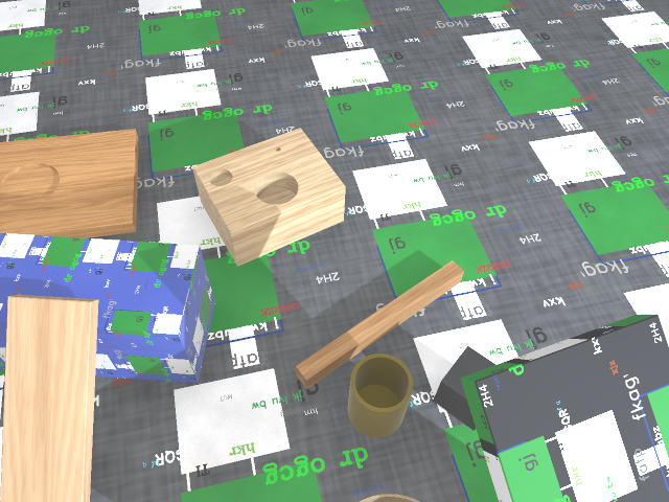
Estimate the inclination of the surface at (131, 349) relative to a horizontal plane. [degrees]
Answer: 90
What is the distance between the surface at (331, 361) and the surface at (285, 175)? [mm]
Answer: 140
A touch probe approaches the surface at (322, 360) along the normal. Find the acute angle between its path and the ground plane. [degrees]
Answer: 89
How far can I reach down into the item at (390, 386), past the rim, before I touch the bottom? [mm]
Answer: 38
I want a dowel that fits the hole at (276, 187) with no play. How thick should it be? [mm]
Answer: 31
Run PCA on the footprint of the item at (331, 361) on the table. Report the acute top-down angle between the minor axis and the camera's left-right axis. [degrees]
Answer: 51
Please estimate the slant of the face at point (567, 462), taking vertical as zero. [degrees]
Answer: 59
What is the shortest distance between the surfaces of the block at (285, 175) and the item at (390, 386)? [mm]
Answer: 120
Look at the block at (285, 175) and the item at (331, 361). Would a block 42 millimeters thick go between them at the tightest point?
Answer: Yes
